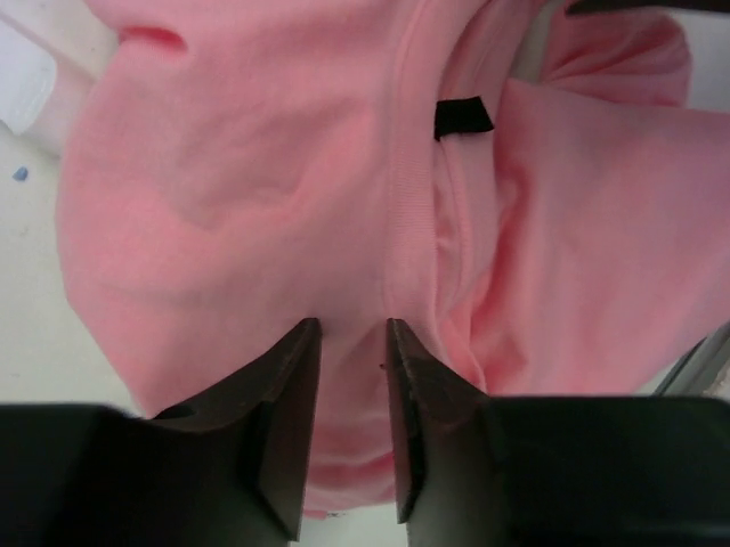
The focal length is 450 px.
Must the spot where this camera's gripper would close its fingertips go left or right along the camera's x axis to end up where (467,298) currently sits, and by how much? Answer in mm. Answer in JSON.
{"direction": "right", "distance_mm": 41}

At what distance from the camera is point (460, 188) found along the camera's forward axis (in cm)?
14.5

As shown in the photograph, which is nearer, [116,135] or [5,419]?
[5,419]

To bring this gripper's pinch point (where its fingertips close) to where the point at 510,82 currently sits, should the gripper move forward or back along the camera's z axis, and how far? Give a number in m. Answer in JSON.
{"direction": "forward", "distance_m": 0.022}

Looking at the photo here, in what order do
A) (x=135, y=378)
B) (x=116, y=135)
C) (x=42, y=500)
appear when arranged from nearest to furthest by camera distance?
(x=42, y=500) < (x=116, y=135) < (x=135, y=378)

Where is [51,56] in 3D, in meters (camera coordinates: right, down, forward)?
(-0.107, -0.075, 0.149)

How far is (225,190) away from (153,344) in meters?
0.059

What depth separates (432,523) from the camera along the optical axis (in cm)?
6.1

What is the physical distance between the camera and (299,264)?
139 mm

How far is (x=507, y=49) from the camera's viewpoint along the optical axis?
0.169m

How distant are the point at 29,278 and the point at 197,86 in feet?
0.400

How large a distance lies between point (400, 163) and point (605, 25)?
113 millimetres

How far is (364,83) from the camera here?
0.129 metres

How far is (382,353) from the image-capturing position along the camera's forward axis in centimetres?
15.2

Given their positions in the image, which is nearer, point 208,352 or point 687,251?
point 208,352

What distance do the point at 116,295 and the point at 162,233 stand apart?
2.8cm

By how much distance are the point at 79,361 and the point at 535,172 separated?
204 mm

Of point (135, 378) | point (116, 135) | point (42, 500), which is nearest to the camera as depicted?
point (42, 500)

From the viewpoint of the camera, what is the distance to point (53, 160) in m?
0.173

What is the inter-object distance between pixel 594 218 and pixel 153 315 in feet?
0.528

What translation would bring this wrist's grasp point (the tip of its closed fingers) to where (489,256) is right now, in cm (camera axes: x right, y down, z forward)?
(4.8, -2.4, 0.6)

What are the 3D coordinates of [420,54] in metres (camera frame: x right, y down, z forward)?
(0.016, -0.069, 0.134)

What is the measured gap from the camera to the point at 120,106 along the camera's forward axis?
13.0 centimetres

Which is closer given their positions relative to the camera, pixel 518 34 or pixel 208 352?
pixel 208 352

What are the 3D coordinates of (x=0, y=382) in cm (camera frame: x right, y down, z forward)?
(-16.0, 4.5, 19.1)

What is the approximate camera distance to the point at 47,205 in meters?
0.176

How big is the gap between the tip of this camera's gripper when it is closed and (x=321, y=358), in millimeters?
15
